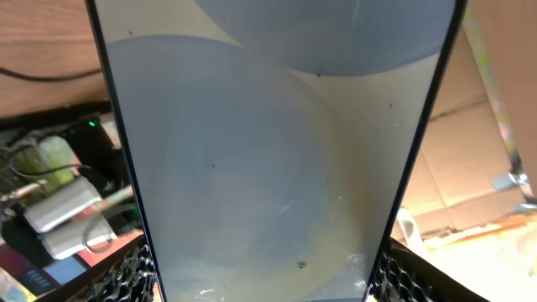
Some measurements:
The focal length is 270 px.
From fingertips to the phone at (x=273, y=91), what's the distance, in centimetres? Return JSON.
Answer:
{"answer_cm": 5.7}
